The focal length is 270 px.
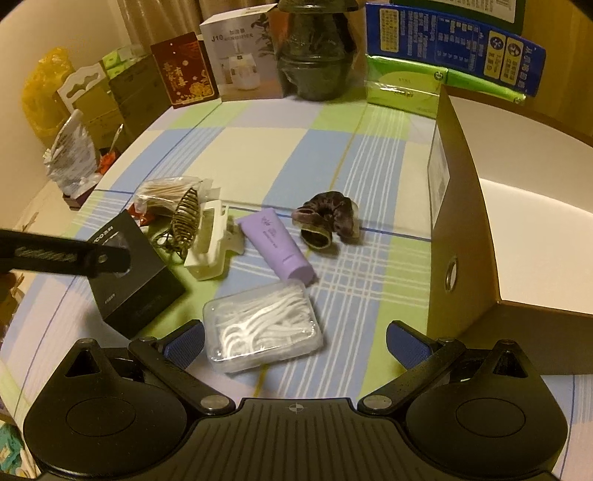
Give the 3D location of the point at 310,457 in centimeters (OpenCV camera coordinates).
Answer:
(0.3, 3.7, 4.1)

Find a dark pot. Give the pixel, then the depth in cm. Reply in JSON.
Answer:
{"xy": [315, 63], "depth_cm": 35.9}

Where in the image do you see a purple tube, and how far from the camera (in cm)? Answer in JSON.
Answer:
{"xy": [278, 246], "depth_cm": 24.1}

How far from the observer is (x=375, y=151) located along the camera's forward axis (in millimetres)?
338

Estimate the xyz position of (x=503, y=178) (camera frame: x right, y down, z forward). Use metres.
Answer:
(0.264, -0.099, 0.269)

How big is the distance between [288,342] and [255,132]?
33.3 centimetres

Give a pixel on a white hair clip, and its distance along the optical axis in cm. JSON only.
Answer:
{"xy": [209, 242], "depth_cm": 25.2}

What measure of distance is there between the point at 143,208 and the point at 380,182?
0.895 feet

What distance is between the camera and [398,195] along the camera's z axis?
0.289 m

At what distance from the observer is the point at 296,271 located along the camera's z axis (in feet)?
0.733

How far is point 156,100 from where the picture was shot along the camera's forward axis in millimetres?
1078

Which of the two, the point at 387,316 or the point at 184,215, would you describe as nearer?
the point at 387,316

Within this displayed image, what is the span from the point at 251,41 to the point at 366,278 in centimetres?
43.0

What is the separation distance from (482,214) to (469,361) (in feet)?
0.271

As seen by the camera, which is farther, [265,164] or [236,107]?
[236,107]

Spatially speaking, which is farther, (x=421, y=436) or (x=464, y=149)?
(x=464, y=149)

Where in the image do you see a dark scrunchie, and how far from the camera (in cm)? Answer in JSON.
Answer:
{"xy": [326, 222], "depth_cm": 23.9}

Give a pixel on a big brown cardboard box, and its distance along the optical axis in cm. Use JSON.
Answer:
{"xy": [463, 222], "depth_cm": 15.0}

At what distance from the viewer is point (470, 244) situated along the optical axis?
13.4cm

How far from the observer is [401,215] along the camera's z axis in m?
0.274

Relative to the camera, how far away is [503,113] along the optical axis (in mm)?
204

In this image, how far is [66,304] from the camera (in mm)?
260
